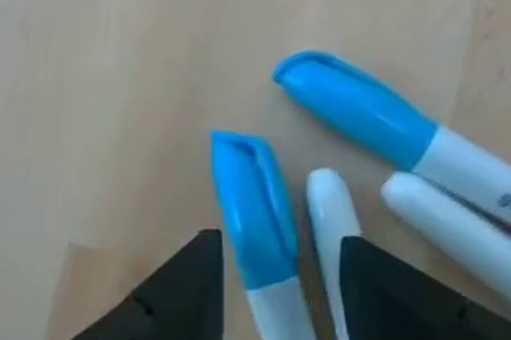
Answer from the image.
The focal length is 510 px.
Query: What lateral and vertical jog brings the TCP onto the line toward the light-blue-capped marker @ (x=259, y=258) (centimetres)?
Result: 0.6 centimetres to the left, 0.2 centimetres down
Query: what is distance of the light-blue-capped marker @ (x=259, y=258) to the camera
Give it in centimetres.
Result: 11.3 centimetres
